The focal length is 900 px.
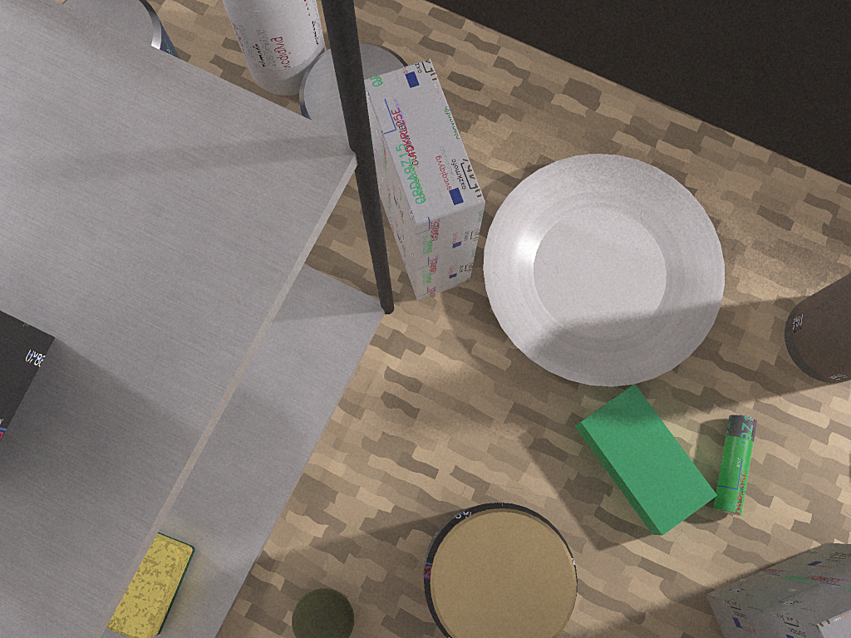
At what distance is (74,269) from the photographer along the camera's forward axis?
1.135ft

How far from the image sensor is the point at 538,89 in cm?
67.7

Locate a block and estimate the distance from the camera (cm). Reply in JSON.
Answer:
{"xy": [646, 461], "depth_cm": 59.2}

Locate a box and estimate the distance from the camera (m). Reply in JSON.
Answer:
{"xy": [424, 178], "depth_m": 0.482}

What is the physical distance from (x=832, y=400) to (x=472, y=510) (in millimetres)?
284

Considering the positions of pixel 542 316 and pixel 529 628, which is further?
pixel 542 316

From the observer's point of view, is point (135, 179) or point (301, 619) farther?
point (301, 619)

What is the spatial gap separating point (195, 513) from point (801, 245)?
1.527 feet

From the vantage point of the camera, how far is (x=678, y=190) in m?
0.641

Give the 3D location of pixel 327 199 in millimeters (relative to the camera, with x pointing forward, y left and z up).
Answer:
(353, 39, 47)

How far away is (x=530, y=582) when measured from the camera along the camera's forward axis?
491mm

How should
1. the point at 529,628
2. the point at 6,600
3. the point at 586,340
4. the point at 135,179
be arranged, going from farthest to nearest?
the point at 586,340
the point at 529,628
the point at 135,179
the point at 6,600

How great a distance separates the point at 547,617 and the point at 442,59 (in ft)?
1.350

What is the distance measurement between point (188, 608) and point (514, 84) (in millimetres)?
436

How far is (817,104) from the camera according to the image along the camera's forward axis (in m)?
0.893

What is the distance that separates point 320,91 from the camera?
63.8 centimetres

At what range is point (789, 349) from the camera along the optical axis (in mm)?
631

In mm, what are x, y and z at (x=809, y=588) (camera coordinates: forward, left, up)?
(504, -215, -151)

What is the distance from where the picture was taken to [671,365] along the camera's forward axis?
613 millimetres
